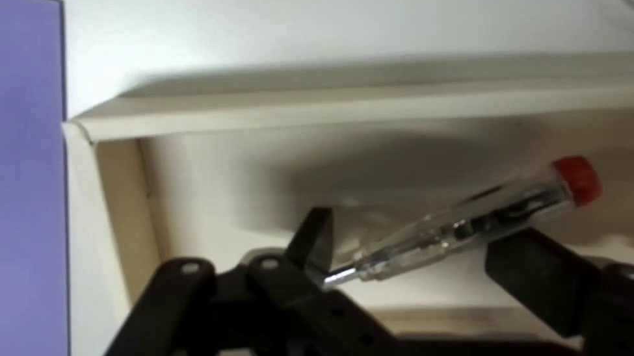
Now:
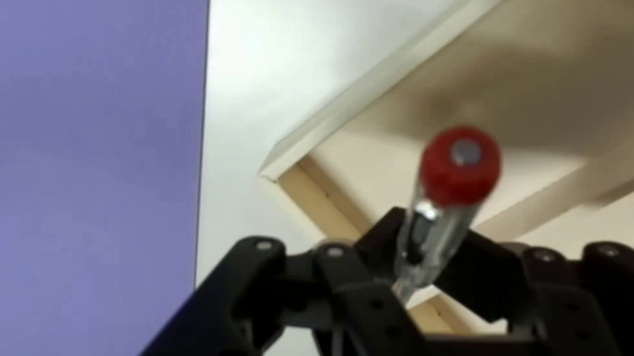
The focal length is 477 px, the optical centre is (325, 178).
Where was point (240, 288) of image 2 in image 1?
on the gripper
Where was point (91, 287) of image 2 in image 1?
out of view
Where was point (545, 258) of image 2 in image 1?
on the gripper
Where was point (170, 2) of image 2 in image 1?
[14, 157]
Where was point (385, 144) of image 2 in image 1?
hidden
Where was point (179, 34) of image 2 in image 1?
[28, 193]
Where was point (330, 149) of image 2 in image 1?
hidden
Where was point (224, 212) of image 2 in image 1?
out of view
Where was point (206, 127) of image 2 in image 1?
[71, 292]
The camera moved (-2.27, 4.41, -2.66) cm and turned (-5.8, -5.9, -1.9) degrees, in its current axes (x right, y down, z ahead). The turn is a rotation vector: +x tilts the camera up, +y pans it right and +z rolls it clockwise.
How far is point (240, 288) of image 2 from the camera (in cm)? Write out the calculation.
Same point in image 1: it moves with the camera, so can't triangulate
Depth by eye ≈ 10.8 cm
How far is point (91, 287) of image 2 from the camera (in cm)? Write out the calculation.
Same point in image 1: out of view, so can't triangulate
Depth by eye ≈ 27.6 cm
